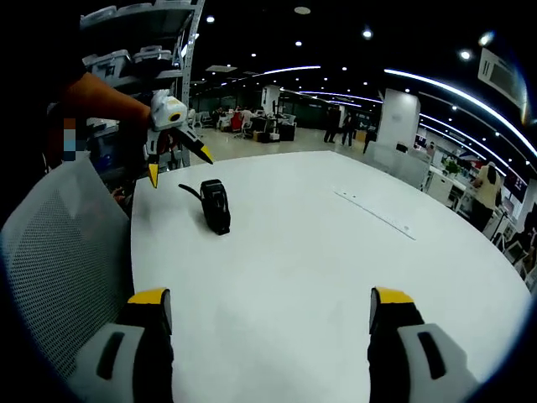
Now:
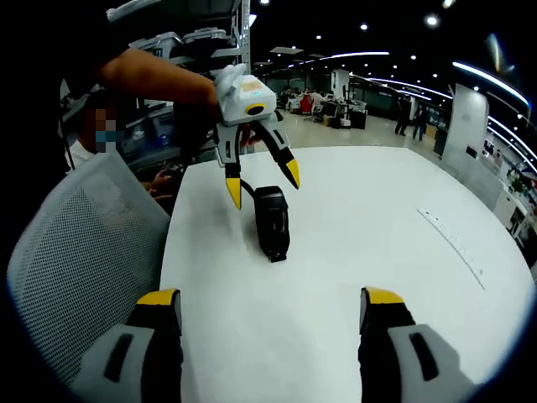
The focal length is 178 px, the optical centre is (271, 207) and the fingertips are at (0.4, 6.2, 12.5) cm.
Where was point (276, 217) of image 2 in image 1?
[218, 198]
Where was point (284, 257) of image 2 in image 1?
[228, 230]
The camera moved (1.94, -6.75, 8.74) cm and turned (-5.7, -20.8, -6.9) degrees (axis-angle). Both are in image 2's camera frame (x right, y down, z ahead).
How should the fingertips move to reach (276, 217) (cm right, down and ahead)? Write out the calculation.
In image 1: (218, 198)
Lens distortion: small
With the camera's turn undone = (218, 198) rotated by (5.7, 20.8, 6.9) degrees = (286, 178)
Parallax in y = 178 − 217 = -39 px
Pixels from centre = 178 − 207 = -29 px
Depth = (focal length × move down − pixels from centre × move ahead) / parallax = (178 × (-6.75) − (-29) × 8.74) / (-39) = (-1201.5 − (-253.46)) / (-39) = -948.04 / (-39) = 24.3 cm
Right of the camera = (x − centre x) × depth / focal length = (276 − 271) × 24.3 / 178 = 0.7 cm
Down from the camera = (y − centre y) × depth / focal length = (217 − 207) × 24.3 / 178 = 1.4 cm
Offset = (right, down, depth) − fingertips = (0.7, 1.4, 24.3) − (0.4, 6.2, 12.5) = (0.3, -4.8, 11.8) cm
Between the fingers? no
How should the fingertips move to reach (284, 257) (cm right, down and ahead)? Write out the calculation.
In image 1: (228, 230)
Lens distortion: small
With the camera's turn undone = (228, 230) rotated by (5.7, 20.8, 6.9) degrees = (292, 210)
Parallax in y = 210 − 257 = -47 px
Pixels from centre = 210 − 207 = 3 px
Depth = (focal length × move down − pixels from centre × move ahead) / parallax = (178 × (-6.75) − 3 × 8.74) / (-47) = (-1201.5 − 26.22) / (-47) = -1227.72 / (-47) = 26.1 cm
Right of the camera = (x − centre x) × depth / focal length = (284 − 271) × 26.1 / 178 = 1.9 cm
Down from the camera = (y − centre y) × depth / focal length = (257 − 207) × 26.1 / 178 = 7.3 cm
Offset = (right, down, depth) − fingertips = (1.9, 7.3, 26.1) − (0.4, 6.2, 12.5) = (1.5, 1.1, 13.6) cm
Between the fingers? no
